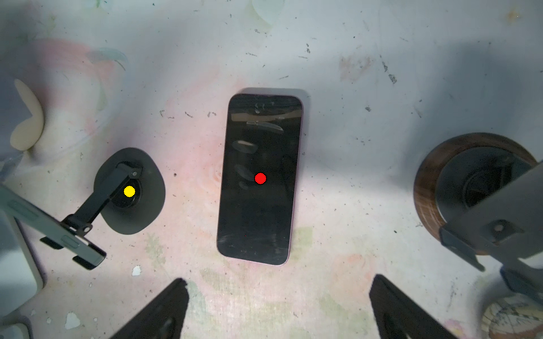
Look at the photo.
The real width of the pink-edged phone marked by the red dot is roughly 0.070 metres.
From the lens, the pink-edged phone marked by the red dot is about 0.177 metres away.
